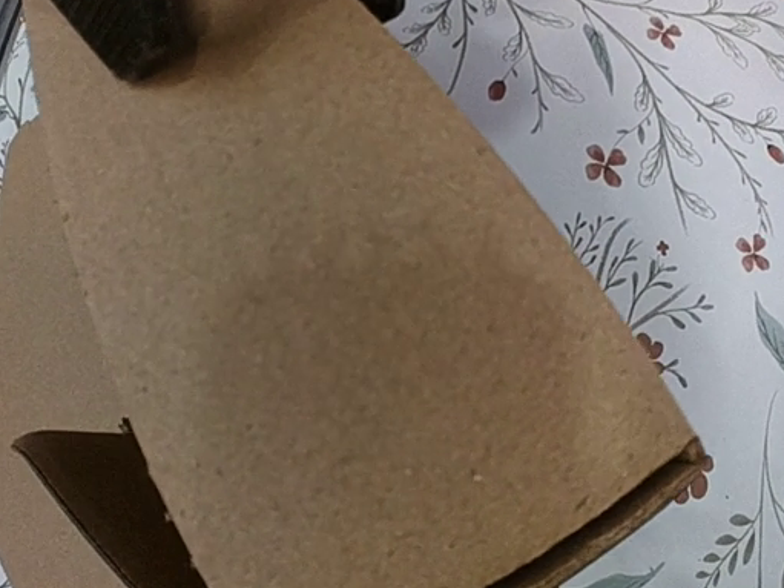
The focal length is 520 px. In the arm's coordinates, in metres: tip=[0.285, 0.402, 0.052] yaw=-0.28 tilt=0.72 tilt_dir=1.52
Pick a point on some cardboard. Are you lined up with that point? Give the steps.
Cardboard: pixel (390, 406)
Going straight down, the gripper lands at: (402, 514)
Offset right in the image ≈ 0.014 m, after correcting for the viewing angle (in raw pixels, the point is left of the landing spot)
Offset up in the image ≈ 0.028 m
Image right, in the arm's axes = (cos(yaw), sin(yaw)) = (cos(-0.28), sin(-0.28)) = (0.961, -0.276)
Image up, in the arm's axes = (-sin(yaw), cos(yaw)) = (0.276, 0.961)
Move = offset right × image right + offset up × image up = 0.014 × (0.961, -0.276) + 0.028 × (0.276, 0.961) = (0.021, 0.023) m
New position = tip + move = (0.285, 0.402) + (0.021, 0.023) = (0.306, 0.425) m
Distance to move = √(0.021² + 0.023²) = 0.031 m
Lined up (within 0.02 m)? 0.031 ≥ 0.02, so no
